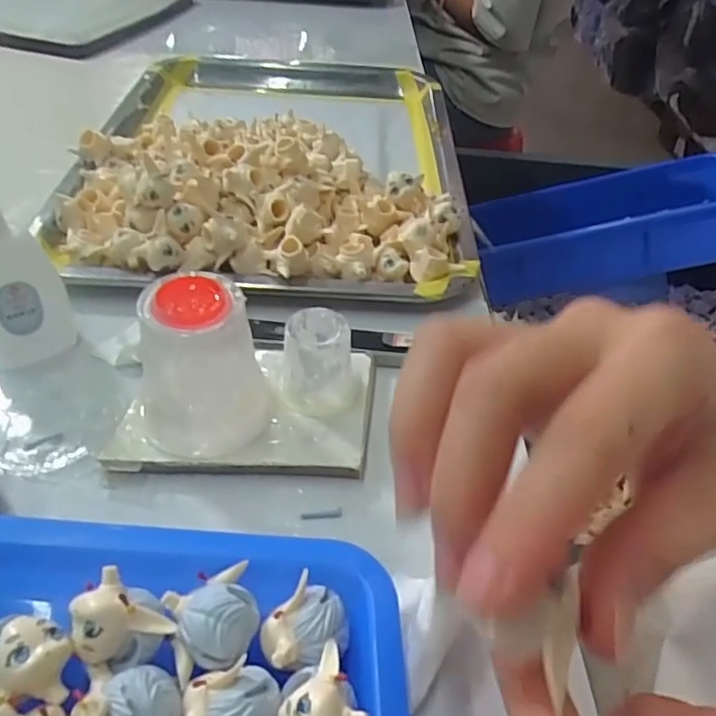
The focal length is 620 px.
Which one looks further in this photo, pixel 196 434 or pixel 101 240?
pixel 101 240

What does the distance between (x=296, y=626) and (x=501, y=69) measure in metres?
1.053

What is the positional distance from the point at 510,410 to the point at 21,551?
15.6 cm

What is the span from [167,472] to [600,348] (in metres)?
0.185

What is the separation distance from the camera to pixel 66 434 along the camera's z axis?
0.271 m

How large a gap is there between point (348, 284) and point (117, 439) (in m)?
0.142

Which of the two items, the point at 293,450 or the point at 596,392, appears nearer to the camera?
the point at 596,392

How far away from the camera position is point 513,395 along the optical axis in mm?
139

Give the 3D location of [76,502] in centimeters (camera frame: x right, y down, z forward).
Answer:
(-11.4, 5.8, 25.1)

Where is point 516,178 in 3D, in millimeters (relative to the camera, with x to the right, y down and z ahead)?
(205, -232, 801)

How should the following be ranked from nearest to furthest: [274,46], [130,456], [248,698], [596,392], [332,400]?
[596,392]
[248,698]
[130,456]
[332,400]
[274,46]

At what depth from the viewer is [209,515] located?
24.9cm

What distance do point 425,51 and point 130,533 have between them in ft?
3.519

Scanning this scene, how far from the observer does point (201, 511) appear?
0.251m

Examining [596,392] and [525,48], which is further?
[525,48]

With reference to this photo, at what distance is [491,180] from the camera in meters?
0.798

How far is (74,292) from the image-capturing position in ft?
1.098

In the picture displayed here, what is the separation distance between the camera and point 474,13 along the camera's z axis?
959 millimetres

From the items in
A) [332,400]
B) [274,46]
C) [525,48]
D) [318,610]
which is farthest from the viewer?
[525,48]

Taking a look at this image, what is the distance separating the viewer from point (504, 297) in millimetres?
611

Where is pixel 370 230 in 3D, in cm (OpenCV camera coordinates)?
(0.7, -7.7, 37.3)

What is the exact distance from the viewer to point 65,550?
0.636ft

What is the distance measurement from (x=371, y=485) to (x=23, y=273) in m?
0.182
